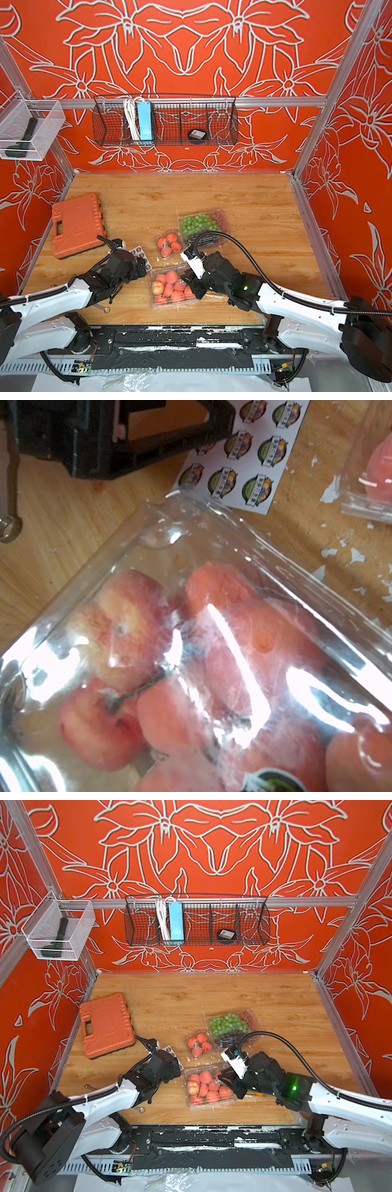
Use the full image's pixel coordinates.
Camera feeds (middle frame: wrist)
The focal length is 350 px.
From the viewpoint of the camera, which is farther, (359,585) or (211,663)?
(359,585)

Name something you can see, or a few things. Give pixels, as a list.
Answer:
- sticker (282, 783)

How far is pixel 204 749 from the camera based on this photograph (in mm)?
123

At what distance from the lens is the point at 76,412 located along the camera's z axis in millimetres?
179

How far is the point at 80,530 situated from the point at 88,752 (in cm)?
16.2

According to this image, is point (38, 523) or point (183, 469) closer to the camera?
point (183, 469)

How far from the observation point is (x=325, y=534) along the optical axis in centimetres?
19.6

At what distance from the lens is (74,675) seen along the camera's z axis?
15.6cm

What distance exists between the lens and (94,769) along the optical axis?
16.2 centimetres

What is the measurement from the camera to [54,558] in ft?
0.91

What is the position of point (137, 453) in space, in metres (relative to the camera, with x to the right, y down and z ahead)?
(-0.028, -0.069, 0.197)

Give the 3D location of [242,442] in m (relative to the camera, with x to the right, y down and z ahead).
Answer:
(0.034, -0.100, 0.247)

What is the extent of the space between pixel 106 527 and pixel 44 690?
13.3 centimetres

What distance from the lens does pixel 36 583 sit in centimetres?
27.3

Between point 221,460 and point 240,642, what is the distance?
16.1 cm

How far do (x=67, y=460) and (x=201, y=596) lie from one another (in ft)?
0.32

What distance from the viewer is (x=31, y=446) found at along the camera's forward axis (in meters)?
0.19
